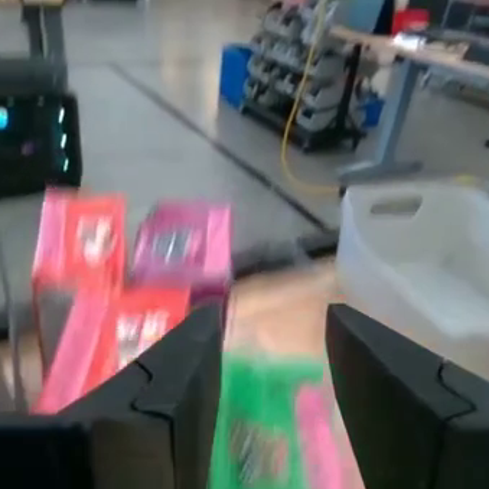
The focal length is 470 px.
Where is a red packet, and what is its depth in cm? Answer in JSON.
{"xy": [81, 228], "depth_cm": 22.0}
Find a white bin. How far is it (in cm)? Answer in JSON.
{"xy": [463, 277], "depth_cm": 43.1}
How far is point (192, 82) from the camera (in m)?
4.228
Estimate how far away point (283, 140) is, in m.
3.151
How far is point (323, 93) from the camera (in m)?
2.934
